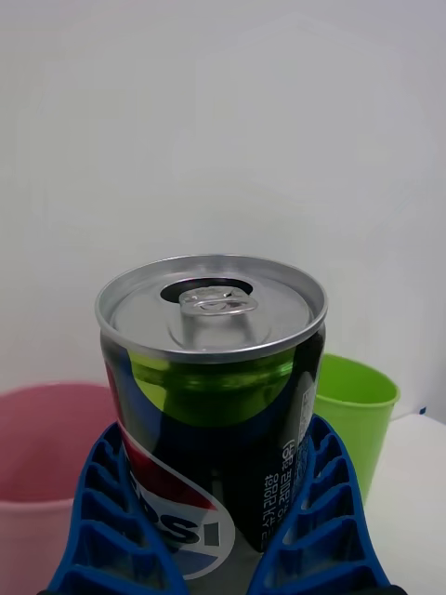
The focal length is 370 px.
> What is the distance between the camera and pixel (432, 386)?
approximately 88.9 cm
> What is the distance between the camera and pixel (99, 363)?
approximately 39.4 cm
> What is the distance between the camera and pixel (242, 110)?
approximately 41.6 cm
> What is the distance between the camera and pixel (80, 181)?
approximately 34.0 cm
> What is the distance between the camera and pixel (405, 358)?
approximately 77.4 cm
